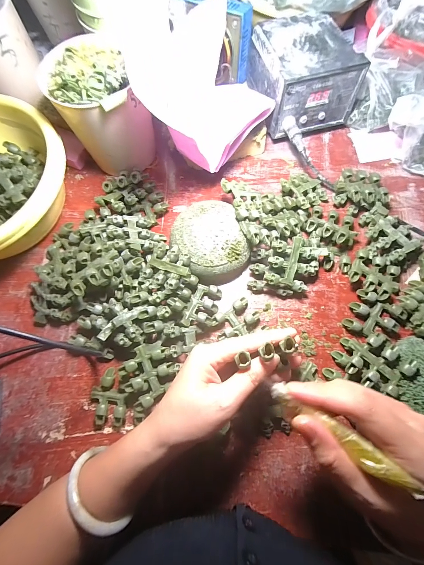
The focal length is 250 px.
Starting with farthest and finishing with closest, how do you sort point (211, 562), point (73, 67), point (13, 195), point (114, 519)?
point (13, 195)
point (73, 67)
point (114, 519)
point (211, 562)

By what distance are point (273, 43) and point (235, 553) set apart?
551 millimetres

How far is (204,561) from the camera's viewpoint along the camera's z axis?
0.187 m

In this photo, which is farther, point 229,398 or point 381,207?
point 381,207

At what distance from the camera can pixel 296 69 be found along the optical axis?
316mm

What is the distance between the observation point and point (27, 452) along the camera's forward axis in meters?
0.277

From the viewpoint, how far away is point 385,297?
0.303 meters

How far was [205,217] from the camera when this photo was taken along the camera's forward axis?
32.3 cm

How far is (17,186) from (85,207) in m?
0.080

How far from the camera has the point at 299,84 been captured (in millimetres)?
320

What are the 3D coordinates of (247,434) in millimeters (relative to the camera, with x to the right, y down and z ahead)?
(39, 167, 278)

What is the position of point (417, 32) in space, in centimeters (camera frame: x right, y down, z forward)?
(28.5, -34.6, 35.3)

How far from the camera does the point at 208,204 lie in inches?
12.94

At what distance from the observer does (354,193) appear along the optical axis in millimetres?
330

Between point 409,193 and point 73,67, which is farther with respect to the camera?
point 409,193

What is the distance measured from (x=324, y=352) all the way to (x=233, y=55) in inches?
17.37

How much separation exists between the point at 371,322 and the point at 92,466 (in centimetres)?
32.5

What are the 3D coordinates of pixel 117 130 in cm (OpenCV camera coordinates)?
(-11.5, -18.6, 31.1)

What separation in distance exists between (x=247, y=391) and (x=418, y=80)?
44.9cm

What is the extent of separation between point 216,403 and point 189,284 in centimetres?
14.8

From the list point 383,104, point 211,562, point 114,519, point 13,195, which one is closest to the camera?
point 211,562

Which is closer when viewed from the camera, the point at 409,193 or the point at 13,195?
the point at 13,195

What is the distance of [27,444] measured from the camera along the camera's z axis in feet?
0.914
